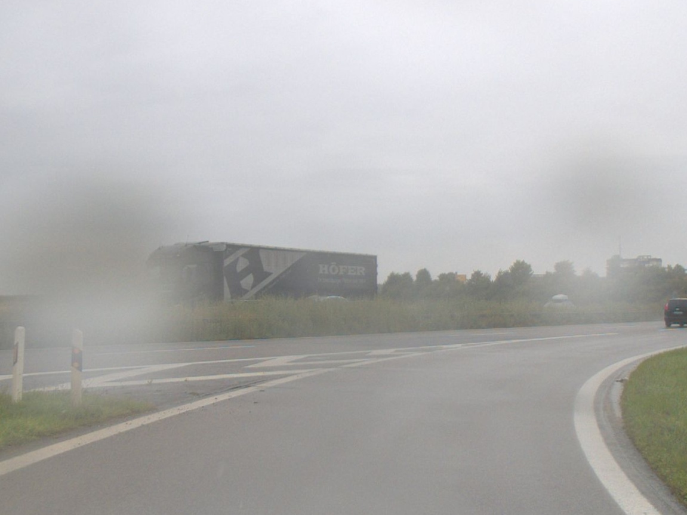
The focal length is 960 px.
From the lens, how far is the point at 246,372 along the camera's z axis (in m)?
18.0

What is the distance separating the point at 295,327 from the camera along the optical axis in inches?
1453

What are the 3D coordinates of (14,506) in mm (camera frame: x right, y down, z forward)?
(-2301, 1657, 6660)

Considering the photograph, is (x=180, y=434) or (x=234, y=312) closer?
(x=180, y=434)

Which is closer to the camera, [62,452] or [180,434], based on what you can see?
[62,452]

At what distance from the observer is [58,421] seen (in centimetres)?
1023

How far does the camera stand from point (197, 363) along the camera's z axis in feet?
67.9

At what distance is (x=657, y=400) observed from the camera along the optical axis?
13097mm

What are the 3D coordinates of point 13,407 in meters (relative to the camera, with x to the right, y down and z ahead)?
(-3.97, 1.72, 11.50)

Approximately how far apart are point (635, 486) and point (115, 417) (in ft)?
20.2

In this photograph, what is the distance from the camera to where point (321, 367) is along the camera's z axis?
1969 cm

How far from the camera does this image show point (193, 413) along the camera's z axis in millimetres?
11848

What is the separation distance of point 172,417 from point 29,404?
1.77m

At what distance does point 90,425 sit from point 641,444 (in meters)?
6.00

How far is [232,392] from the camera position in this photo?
14.4 m

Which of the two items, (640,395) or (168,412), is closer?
(168,412)

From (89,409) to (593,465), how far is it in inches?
229

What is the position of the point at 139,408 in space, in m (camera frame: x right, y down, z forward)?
(-2.54, 1.80, 11.93)

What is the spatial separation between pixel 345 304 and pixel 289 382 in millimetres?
25230

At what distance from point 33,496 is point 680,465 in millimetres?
5646

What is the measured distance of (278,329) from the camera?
36.1m

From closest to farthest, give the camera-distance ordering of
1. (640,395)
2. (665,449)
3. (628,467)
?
1. (628,467)
2. (665,449)
3. (640,395)

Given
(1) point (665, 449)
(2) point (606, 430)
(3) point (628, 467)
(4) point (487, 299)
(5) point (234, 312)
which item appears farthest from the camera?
(4) point (487, 299)
